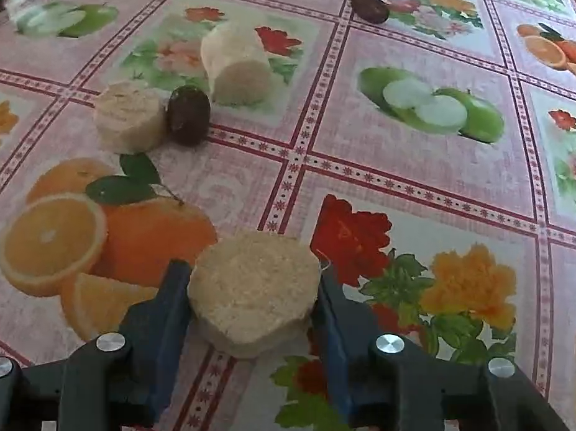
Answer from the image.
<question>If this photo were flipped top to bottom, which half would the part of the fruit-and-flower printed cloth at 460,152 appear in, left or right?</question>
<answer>right</answer>
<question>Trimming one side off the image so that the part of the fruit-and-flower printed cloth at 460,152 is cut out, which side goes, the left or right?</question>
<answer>right</answer>
